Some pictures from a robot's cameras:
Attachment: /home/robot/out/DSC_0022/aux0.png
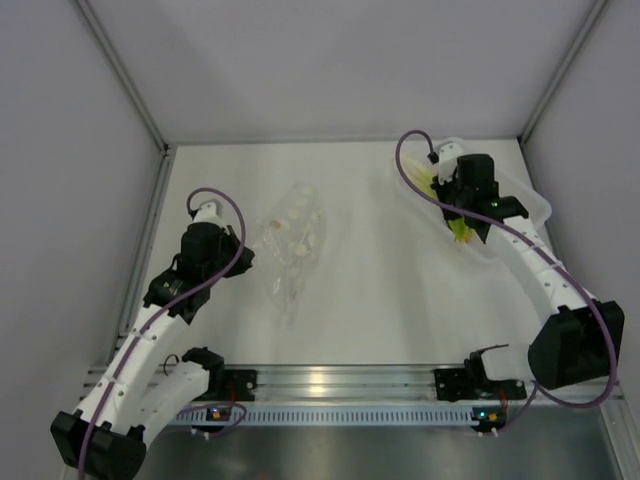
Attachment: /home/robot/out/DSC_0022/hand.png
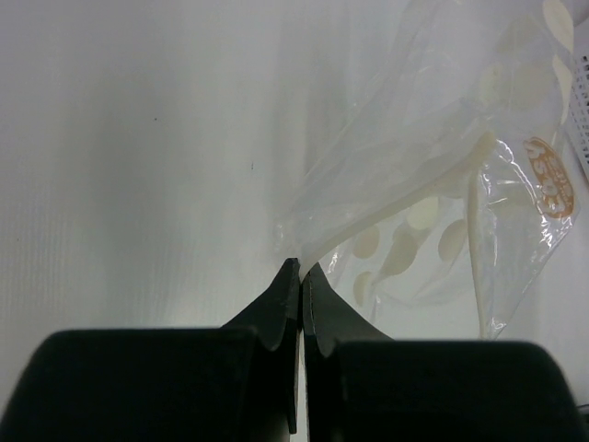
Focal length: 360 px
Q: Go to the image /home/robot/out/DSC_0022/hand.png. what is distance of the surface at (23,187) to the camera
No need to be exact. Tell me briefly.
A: It's about 250 millimeters away.
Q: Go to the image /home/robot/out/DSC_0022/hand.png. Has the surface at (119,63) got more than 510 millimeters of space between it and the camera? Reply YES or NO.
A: NO
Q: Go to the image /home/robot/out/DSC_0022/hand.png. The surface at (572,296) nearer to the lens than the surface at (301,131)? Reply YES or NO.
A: NO
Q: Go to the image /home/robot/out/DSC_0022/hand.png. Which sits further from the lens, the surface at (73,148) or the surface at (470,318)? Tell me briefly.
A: It would be the surface at (470,318).
